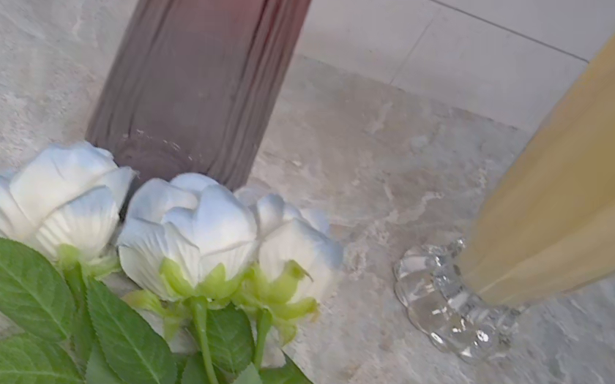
<question>Please compare pixel (170, 140) and pixel (110, 333) and say which is nearer to the camera.</question>
<answer>Pixel (110, 333) is closer.</answer>
<question>Depth to pixel (504, 253), please. A rough figure will do.</question>
<answer>It's roughly 13 in from the lens.</answer>
<question>Give me the depth of pixel (1, 70). A rough figure will do.</question>
<answer>Pixel (1, 70) sits about 12 in away.</answer>
<question>Does pixel (9, 359) or pixel (580, 300) sit farther from the camera?</question>
<answer>Pixel (580, 300) is further.</answer>
<question>how far away is pixel (110, 333) from pixel (100, 207)
A rough figure will do.</question>
<answer>roughly 2 in</answer>
<question>Are the camera and pixel (100, 207) separated by more than 16 in?</question>
<answer>no</answer>
